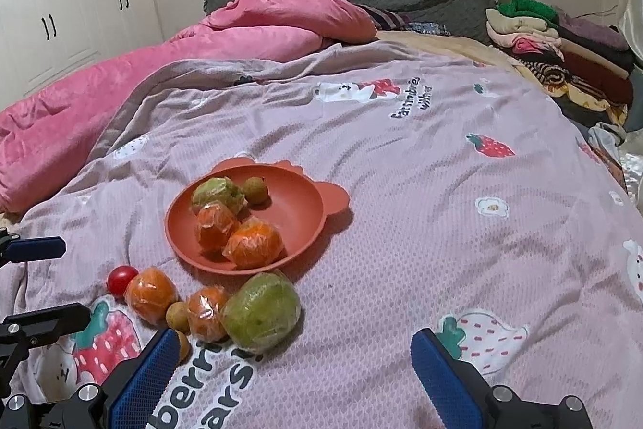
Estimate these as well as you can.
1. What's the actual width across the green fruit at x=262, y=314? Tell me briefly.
Looks like 5.2 centimeters.
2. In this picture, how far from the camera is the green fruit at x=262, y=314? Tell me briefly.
Close to 17.4 centimeters.
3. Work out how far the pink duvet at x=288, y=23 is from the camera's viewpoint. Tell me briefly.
About 72.8 centimeters from the camera.
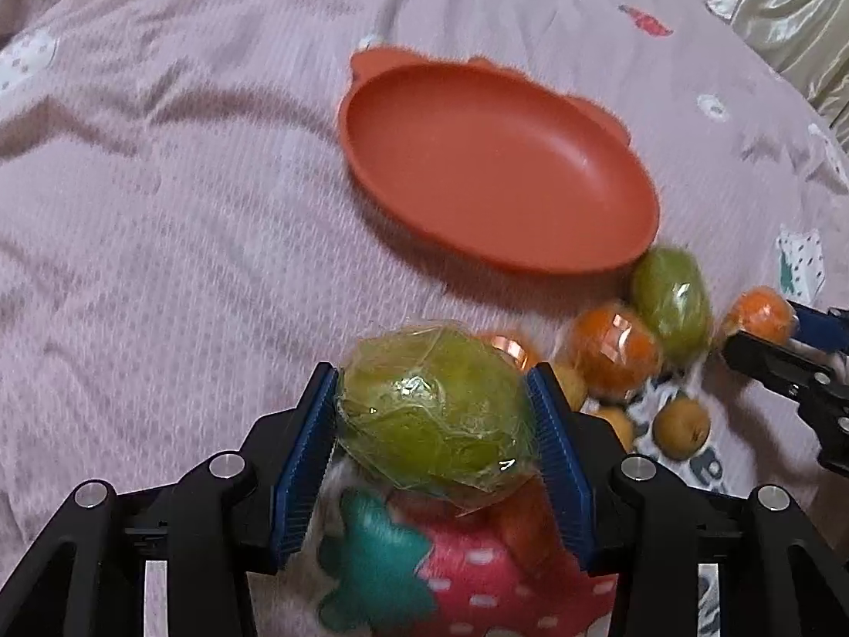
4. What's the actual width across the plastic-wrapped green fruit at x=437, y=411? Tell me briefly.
Looks like 4.3 centimeters.
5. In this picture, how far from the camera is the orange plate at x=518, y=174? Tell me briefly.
Close to 22.7 centimeters.
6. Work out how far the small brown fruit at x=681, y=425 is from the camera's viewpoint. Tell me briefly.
About 17.1 centimeters from the camera.
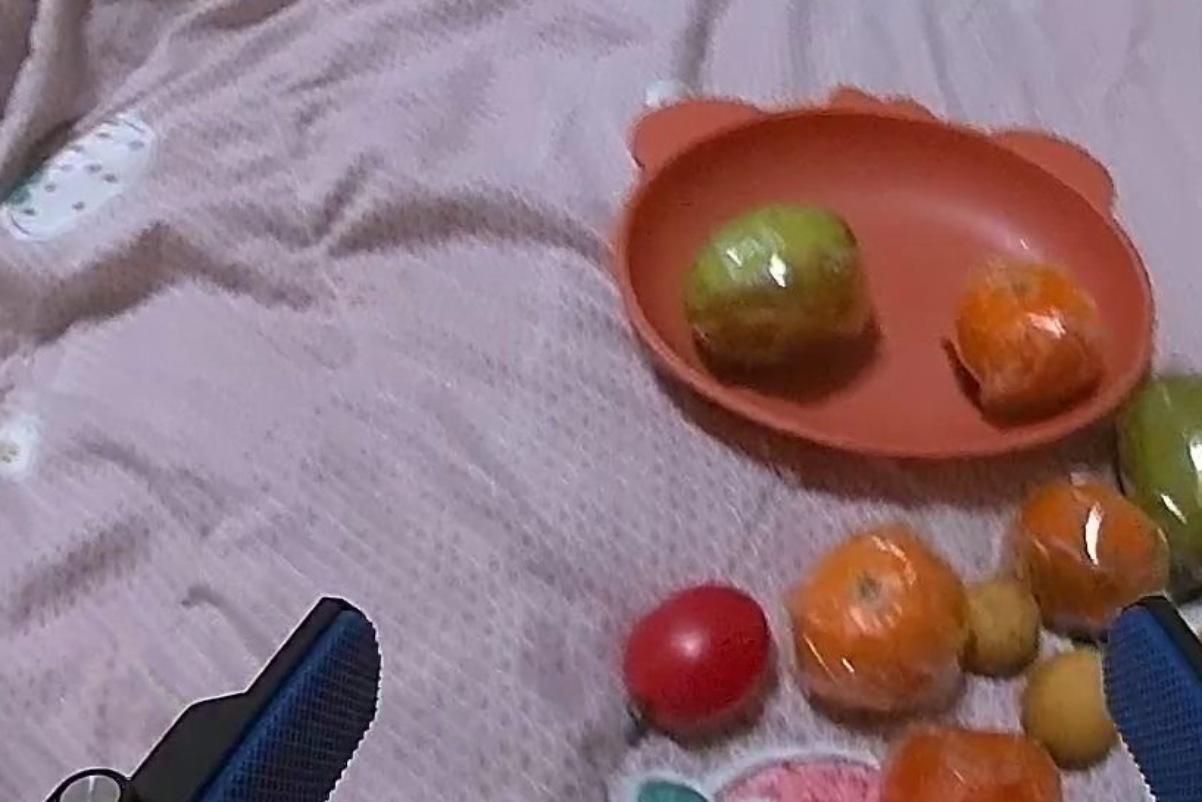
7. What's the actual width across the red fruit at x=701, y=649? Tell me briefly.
Looks like 3.2 centimeters.
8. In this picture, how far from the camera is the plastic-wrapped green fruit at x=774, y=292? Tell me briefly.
Close to 22.8 centimeters.
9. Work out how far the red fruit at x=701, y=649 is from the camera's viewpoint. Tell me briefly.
About 18.0 centimeters from the camera.
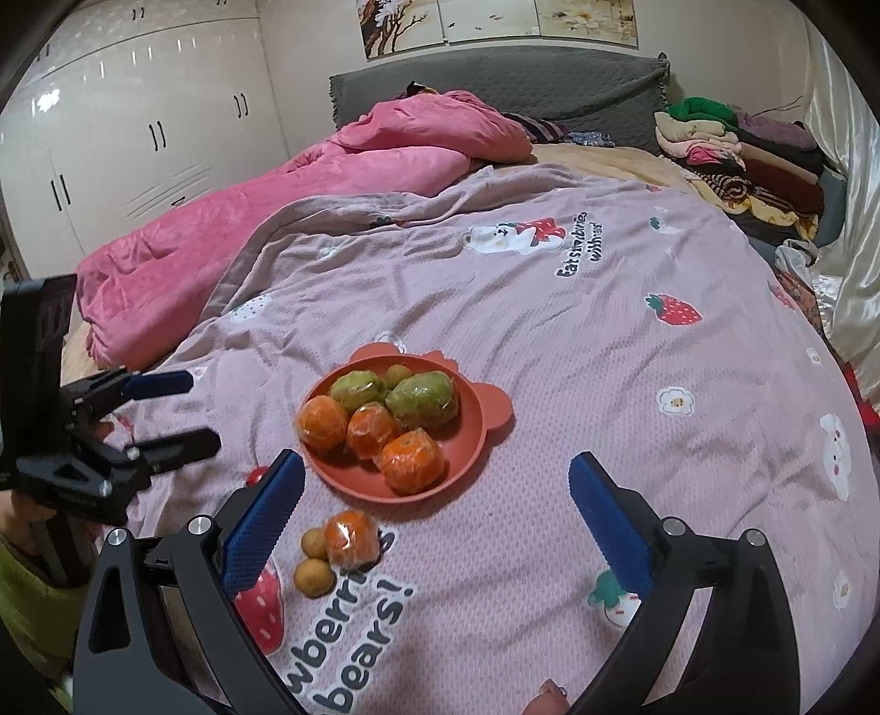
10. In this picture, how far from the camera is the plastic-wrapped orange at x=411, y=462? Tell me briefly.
Close to 20.7 centimeters.
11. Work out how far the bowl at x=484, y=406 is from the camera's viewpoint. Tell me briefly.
About 24.6 centimeters from the camera.
